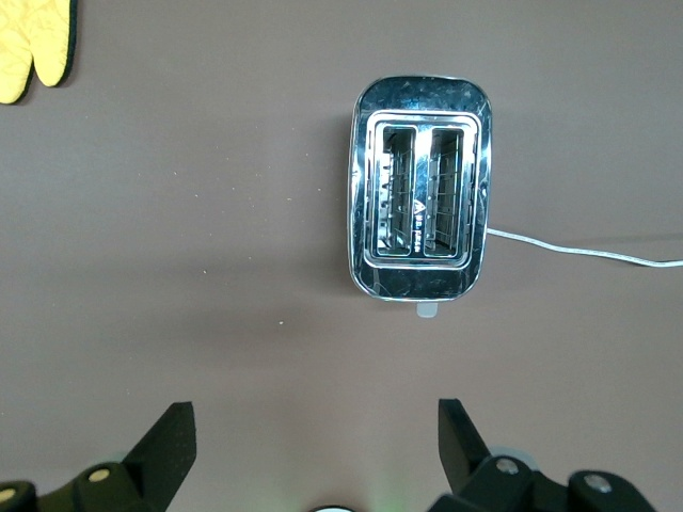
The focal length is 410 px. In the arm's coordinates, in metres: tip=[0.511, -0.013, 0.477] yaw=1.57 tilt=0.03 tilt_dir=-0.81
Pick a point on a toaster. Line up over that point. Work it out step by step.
Toaster: pixel (422, 204)
Going straight down, the gripper lands at: (341, 253)
Gap right in the image ≈ 0.094 m
Gap up in the image ≈ 0.077 m
Image right, in the arm's axes = (cos(yaw), sin(yaw)) = (cos(1.57), sin(1.57)) = (0.001, 1.000)
Image up, in the arm's axes = (-sin(yaw), cos(yaw)) = (-1.000, 0.001)
Move = gap right × image right + gap up × image up = 0.094 × (0.001, 1.000) + 0.077 × (-1.000, 0.001) = (-0.077, 0.094) m
New position = tip + move = (0.511, -0.013) + (-0.077, 0.094) = (0.434, 0.081) m
Distance to move = √((-0.077)² + 0.094²) = 0.122 m
Lined up already (within 0.02 m)? 0.122 ≥ 0.02, so no
